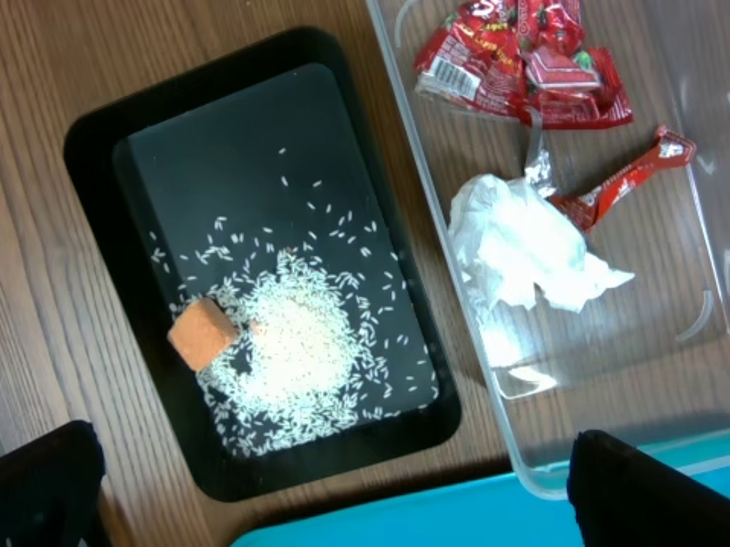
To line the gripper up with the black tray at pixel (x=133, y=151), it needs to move 0.14m to the left.
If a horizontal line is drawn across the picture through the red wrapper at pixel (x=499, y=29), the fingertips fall below it.
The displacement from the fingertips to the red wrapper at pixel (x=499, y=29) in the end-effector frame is 0.10m to the right, 0.07m up and 0.26m forward.
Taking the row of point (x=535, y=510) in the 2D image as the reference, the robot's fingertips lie above it.
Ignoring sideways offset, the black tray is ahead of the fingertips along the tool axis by 0.27m.
